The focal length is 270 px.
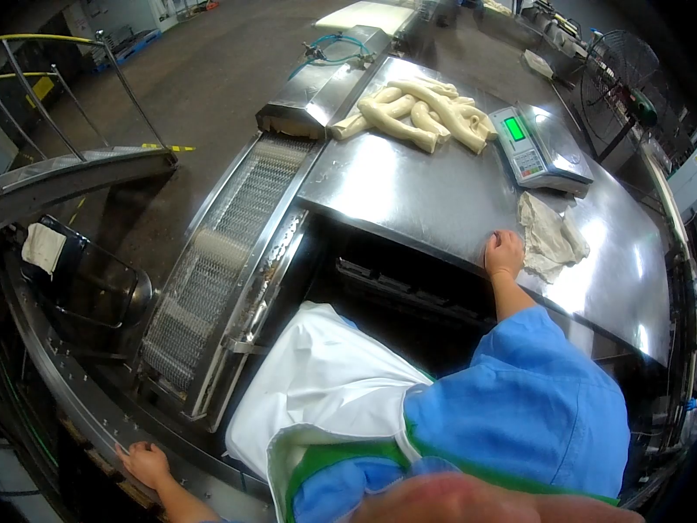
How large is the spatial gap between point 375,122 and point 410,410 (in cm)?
62.4

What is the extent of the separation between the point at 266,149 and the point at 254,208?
18.7 centimetres

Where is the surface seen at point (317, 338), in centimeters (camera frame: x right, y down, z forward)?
(-6.8, 17.1, 57.7)

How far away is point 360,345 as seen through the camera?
549 mm

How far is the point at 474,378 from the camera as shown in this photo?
23.7 cm

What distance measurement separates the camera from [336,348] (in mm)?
549

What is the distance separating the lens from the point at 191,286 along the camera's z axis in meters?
0.505

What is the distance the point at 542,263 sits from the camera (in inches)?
21.22

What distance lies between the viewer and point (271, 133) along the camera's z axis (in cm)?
64.8

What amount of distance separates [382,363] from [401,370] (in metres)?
0.041

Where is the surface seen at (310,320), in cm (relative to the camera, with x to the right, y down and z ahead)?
(-9.0, 14.0, 61.9)

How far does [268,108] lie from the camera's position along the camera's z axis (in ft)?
1.887

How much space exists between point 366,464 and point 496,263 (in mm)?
454

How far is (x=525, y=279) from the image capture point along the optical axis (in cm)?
53.0

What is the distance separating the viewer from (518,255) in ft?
1.646

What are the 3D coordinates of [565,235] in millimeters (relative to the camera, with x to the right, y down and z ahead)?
(606, -73, 560)
